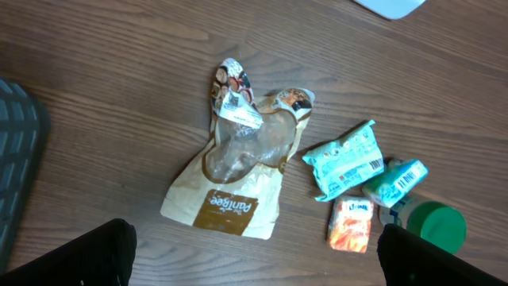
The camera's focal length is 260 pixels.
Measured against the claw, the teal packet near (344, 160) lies right.
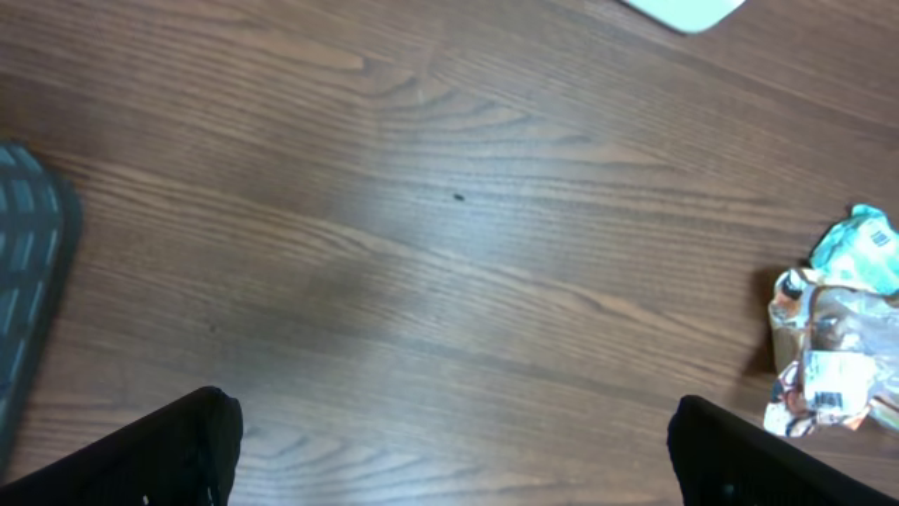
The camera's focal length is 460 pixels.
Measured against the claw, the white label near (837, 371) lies right.
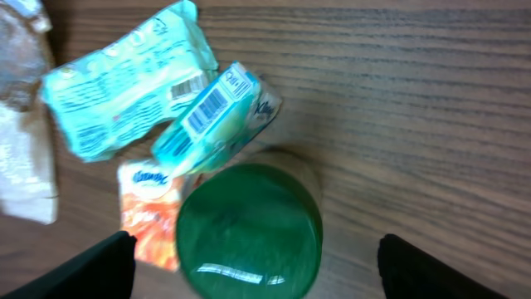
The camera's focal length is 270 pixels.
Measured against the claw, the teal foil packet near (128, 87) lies left.
